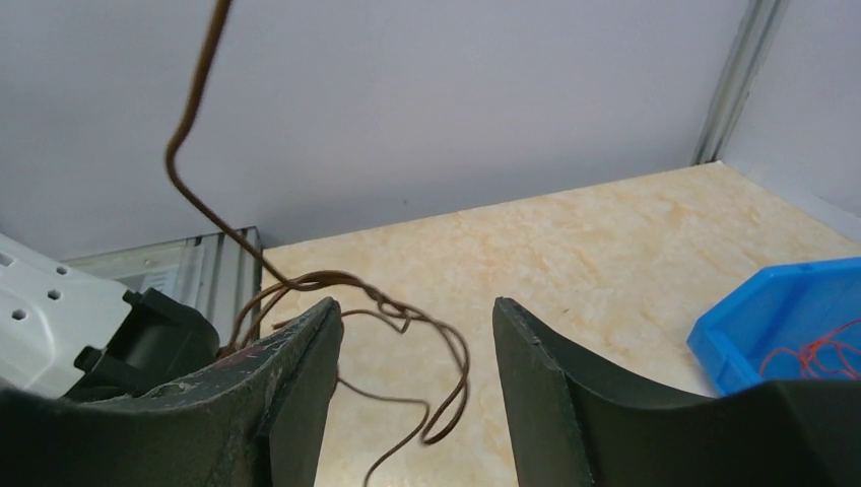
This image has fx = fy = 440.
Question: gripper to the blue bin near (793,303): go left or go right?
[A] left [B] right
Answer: B

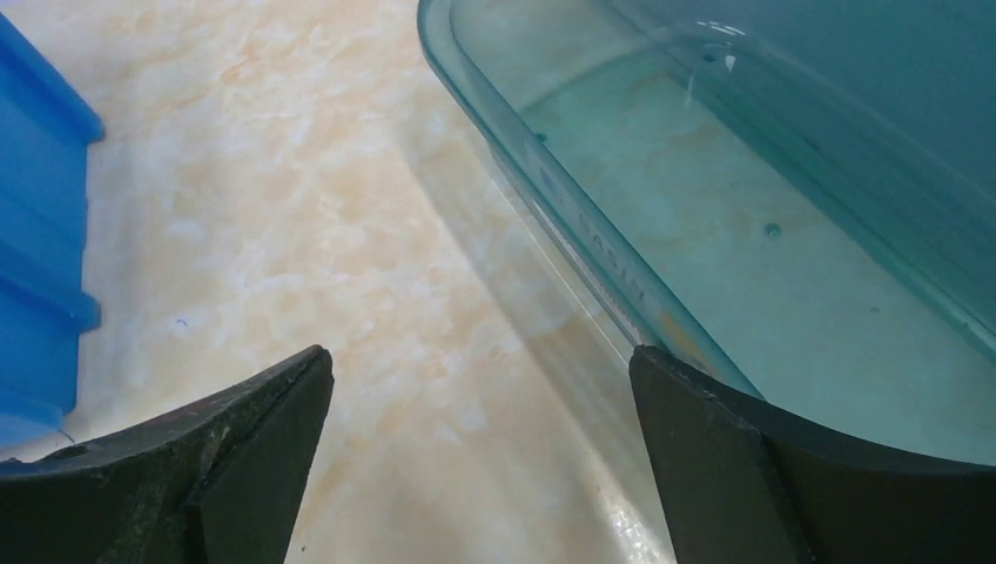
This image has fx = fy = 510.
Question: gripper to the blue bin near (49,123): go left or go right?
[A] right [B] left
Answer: B

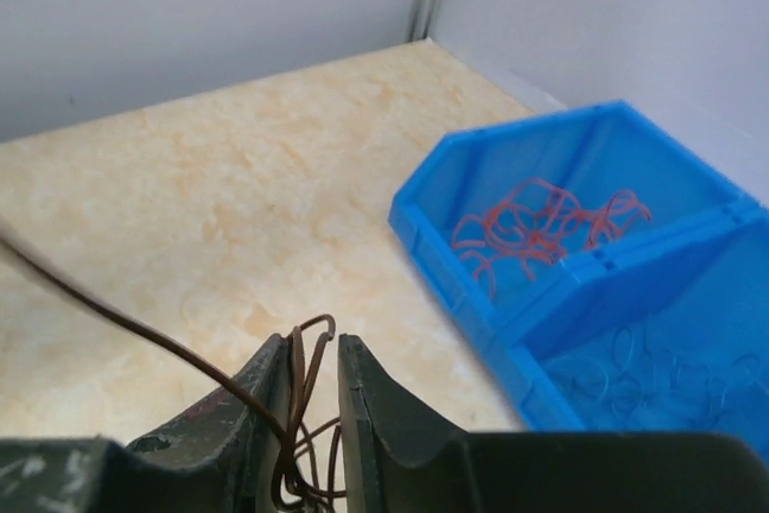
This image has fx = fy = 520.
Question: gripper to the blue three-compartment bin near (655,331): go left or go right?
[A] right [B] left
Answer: A

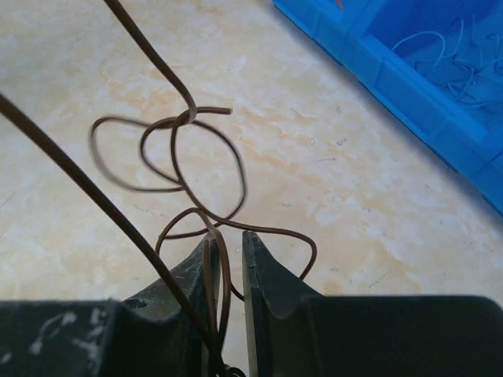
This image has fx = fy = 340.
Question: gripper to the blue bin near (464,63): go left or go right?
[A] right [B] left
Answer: A

